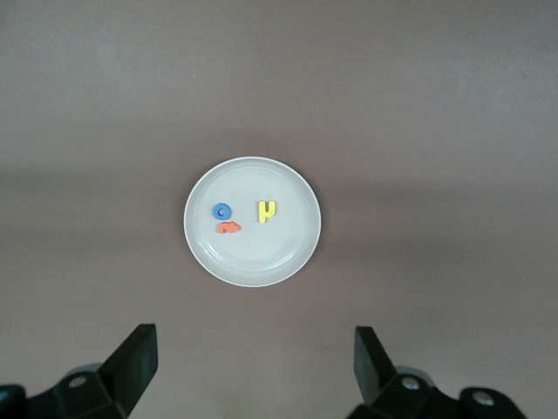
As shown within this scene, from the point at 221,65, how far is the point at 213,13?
0.065 metres

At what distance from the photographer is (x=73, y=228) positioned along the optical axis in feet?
1.685

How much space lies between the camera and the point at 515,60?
46.3 cm

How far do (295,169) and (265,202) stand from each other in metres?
0.066

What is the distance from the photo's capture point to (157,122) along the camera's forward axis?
0.475 metres

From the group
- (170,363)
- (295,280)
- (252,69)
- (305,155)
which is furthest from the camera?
(170,363)

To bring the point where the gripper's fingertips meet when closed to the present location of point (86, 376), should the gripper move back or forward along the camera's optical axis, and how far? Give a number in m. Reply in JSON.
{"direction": "back", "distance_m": 0.054}

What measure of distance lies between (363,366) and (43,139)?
1.749ft

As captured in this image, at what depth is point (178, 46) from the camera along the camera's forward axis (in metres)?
0.449

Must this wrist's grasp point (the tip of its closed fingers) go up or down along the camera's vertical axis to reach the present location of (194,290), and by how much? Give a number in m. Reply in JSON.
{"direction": "down", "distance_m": 0.069}

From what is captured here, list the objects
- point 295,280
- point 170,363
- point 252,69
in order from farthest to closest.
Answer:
point 170,363 > point 295,280 > point 252,69

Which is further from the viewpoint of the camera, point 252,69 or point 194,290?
point 194,290

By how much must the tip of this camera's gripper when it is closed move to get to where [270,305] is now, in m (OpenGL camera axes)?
(-0.006, -0.097, -0.392)

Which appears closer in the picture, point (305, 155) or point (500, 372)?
point (305, 155)

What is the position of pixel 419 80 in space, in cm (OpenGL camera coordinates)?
(19.3, 18.1, -46.7)

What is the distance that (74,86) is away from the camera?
1.508ft

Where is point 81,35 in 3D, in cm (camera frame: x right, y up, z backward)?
(-26.5, 23.3, -44.3)

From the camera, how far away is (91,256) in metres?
0.527

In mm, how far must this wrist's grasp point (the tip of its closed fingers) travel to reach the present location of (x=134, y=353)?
58

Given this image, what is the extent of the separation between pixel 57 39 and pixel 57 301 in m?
0.396

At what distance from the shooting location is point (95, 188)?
19.60 inches

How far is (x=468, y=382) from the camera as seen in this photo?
0.605m

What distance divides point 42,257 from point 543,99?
30.99 inches

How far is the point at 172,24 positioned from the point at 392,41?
0.296 meters

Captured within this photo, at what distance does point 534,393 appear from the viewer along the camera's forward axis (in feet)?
2.014

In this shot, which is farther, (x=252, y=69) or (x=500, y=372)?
(x=500, y=372)

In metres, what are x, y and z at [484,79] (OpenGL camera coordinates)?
(0.285, 0.184, -0.469)
